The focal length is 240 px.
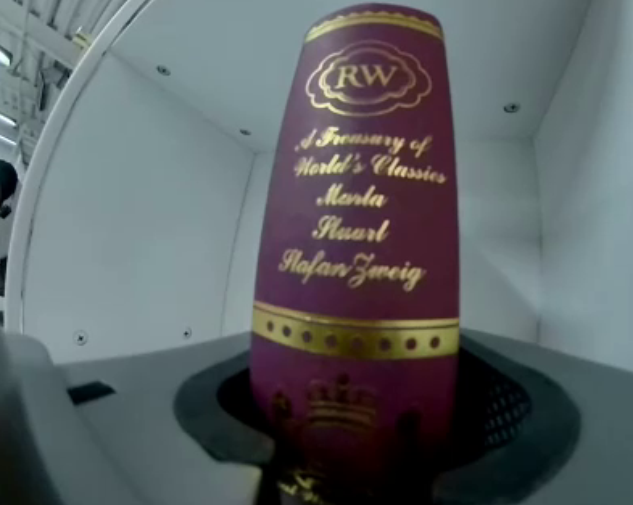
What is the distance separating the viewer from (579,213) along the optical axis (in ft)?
0.33

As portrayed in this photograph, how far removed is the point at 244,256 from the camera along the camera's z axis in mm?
346

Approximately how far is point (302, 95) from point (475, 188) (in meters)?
0.21

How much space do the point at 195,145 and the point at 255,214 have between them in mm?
120

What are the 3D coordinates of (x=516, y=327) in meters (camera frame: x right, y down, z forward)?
(0.172, 0.076, 0.171)

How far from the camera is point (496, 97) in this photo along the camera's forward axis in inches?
5.34

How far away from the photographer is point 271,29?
0.438 ft

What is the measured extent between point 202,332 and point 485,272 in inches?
13.72

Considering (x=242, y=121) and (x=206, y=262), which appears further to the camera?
(x=206, y=262)

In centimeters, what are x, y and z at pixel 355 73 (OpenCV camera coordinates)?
(0.8, -4.9, 5.5)

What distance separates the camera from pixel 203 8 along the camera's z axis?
12.0 cm

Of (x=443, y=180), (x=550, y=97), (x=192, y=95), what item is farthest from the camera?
(x=192, y=95)

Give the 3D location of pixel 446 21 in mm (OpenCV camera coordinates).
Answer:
(71, -139, 91)

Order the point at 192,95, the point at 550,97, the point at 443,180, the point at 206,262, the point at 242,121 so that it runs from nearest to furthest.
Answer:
the point at 443,180 < the point at 550,97 < the point at 192,95 < the point at 242,121 < the point at 206,262

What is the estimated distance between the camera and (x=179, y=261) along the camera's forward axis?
0.30m

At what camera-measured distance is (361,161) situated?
5.4 centimetres

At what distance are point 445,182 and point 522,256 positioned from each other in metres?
0.19

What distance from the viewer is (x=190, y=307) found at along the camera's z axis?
31.5 cm

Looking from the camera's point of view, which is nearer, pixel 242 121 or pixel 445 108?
pixel 445 108

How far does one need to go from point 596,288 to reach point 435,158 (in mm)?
137

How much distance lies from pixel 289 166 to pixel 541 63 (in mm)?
188

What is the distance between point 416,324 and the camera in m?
0.05

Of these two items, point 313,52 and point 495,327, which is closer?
point 313,52
